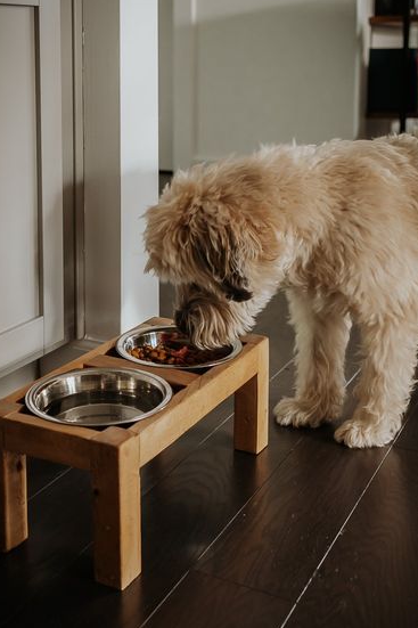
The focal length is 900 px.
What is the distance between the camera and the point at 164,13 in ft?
20.1

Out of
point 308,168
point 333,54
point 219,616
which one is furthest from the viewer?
point 333,54

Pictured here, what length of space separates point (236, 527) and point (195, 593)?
10.4 inches

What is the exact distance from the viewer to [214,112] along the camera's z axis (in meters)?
5.87

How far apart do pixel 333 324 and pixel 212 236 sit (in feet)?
2.21

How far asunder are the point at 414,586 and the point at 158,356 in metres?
0.77

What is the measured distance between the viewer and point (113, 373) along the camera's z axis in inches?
77.3

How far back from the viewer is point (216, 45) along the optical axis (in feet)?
18.8

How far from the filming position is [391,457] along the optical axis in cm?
223

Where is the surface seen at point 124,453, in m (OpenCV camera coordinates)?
(-0.15, 0.24, 1.57)

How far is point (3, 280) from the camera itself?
2182mm

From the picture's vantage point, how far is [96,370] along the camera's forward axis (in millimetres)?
1960

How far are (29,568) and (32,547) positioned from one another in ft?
0.26

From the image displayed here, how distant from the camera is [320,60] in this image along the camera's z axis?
18.0 ft

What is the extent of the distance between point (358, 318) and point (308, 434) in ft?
1.22

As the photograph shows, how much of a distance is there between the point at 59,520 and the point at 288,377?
1070mm

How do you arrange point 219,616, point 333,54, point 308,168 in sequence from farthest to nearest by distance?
1. point 333,54
2. point 308,168
3. point 219,616

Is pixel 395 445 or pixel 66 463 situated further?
pixel 395 445

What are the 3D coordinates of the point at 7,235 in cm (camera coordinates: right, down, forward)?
(-49, -19, 217)

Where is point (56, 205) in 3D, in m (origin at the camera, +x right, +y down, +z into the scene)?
(-0.40, -0.28, 2.34)

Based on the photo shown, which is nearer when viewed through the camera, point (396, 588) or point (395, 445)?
point (396, 588)

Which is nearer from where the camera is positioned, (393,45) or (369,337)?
(369,337)

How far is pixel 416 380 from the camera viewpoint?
269 centimetres
